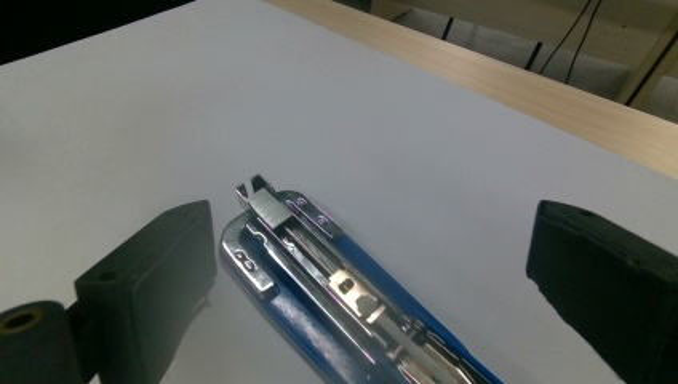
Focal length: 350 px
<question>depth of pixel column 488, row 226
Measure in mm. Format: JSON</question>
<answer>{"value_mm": 197}</answer>
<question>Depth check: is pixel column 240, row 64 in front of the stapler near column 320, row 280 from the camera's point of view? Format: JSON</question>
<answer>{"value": false}</answer>
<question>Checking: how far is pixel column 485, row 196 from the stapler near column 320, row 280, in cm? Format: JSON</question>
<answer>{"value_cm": 12.2}</answer>
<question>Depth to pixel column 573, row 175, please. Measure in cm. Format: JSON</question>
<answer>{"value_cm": 22.0}</answer>
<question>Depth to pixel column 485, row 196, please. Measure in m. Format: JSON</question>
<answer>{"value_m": 0.212}</answer>
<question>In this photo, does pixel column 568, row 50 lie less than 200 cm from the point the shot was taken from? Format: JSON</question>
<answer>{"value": true}</answer>
